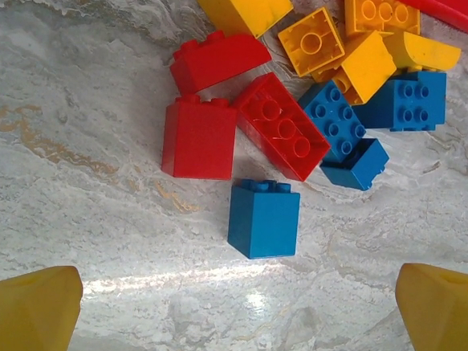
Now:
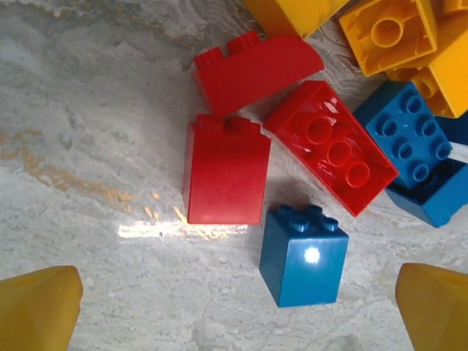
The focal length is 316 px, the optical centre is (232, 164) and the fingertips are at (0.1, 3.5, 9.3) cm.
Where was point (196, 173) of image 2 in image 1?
[180, 136]
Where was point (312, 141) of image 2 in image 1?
[266, 118]
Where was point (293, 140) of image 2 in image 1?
[252, 118]
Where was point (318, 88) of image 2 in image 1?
[268, 77]
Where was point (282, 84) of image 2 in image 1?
[242, 70]
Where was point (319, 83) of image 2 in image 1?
[268, 74]
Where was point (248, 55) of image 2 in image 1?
[218, 45]
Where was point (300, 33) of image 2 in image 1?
[254, 33]
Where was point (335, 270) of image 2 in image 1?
[292, 222]
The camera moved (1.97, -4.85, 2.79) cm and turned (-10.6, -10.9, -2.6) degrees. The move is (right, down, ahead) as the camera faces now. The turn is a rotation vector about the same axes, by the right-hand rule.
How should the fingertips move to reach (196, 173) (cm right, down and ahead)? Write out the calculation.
Match in image 1: (180, 136)
Lens distortion: small
With the camera's turn undone = (180, 136) rotated by (10.6, 10.9, 2.6) degrees = (243, 75)
Shift in y = 75 - 173 = -98 px
Pixels from centre = 75 - 164 = -89 px
Depth = (focal length × move down - pixels from centre × move ahead) / shift = (316 × (-4.85) - (-89) × 2.79) / (-98) = (-1532.6 - (-248.31)) / (-98) = -1284.29 / (-98) = 13.1 cm
Right of the camera = (x - centre x) × depth / focal length = (196 - 232) × 13.1 / 316 = -1.5 cm
Down from the camera = (y - centre y) × depth / focal length = (173 - 164) × 13.1 / 316 = 0.4 cm
Offset = (right, down, depth) - fingertips = (-1.5, 0.4, 13.1) - (0.1, 3.5, 9.3) = (-1.6, -3.1, 3.8) cm
Would the fingertips close on that exact spot? no
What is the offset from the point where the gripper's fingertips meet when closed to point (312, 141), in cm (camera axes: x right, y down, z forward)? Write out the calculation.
Match in image 1: (266, 118)
Lens distortion: small
With the camera's turn undone = (266, 118) rotated by (10.6, 10.9, 2.6) degrees = (336, 56)
Shift in y = 56 - 141 = -85 px
Pixels from centre = 56 - 164 = -108 px
Depth = (focal length × move down - pixels from centre × move ahead) / shift = (316 × (-4.85) - (-108) × 2.79) / (-85) = (-1532.6 - (-301.32)) / (-85) = -1231.28 / (-85) = 14.5 cm
Right of the camera = (x - centre x) × depth / focal length = (312 - 232) × 14.5 / 316 = 3.7 cm
Down from the camera = (y - centre y) × depth / focal length = (141 - 164) × 14.5 / 316 = -1.1 cm
Offset = (right, down, depth) - fingertips = (3.7, -1.1, 14.5) - (0.1, 3.5, 9.3) = (3.6, -4.6, 5.2) cm
Would the fingertips close on that exact spot? no
